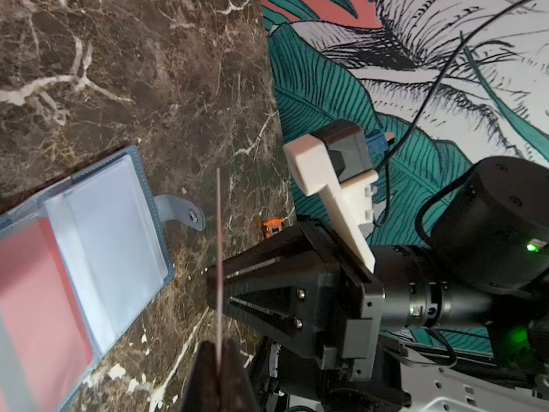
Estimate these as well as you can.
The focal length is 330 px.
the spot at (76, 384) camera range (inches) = 6.9
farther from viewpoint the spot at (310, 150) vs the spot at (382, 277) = spot at (382, 277)
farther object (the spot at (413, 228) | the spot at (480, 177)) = spot at (413, 228)
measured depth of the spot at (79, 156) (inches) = 7.2
